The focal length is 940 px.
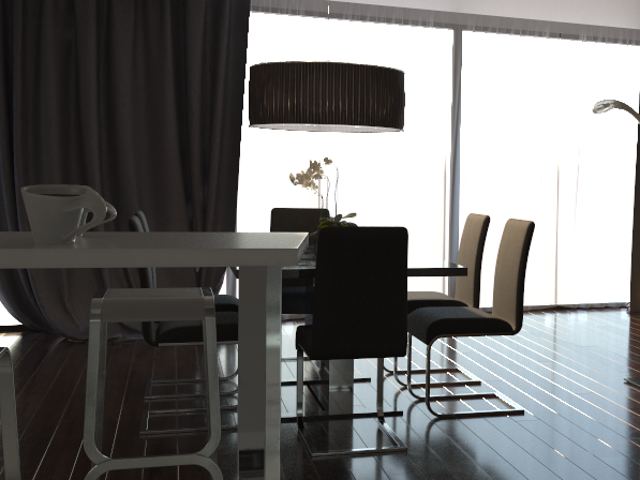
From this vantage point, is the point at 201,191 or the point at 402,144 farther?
the point at 402,144

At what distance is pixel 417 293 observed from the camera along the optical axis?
5570mm

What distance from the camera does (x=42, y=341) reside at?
686 centimetres

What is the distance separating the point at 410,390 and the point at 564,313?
362cm

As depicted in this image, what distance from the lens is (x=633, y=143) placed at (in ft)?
27.6

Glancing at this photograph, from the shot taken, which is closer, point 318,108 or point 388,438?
point 388,438

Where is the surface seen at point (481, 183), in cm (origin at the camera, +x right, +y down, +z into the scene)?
(140, -49, 811)

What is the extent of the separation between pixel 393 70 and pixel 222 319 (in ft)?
4.86

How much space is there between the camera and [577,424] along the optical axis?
4.40 metres

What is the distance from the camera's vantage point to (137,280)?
7262 mm

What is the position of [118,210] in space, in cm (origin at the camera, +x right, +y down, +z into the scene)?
(-145, -22, 722)

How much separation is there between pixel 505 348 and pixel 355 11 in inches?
122

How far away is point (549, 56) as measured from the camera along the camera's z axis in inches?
322

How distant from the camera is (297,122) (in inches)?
181

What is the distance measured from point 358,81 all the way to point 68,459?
6.92 ft

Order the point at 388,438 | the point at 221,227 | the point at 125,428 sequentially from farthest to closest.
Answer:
the point at 221,227, the point at 125,428, the point at 388,438

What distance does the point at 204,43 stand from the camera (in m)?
7.31

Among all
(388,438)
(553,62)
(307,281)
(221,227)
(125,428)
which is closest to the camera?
(388,438)

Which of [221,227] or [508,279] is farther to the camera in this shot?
[221,227]

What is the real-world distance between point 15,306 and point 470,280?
3472 millimetres

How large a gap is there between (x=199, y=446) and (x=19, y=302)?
3.41 metres

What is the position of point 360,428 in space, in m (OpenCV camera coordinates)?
(0.19, 0.88, 4.43)

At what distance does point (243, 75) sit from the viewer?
7.35 metres
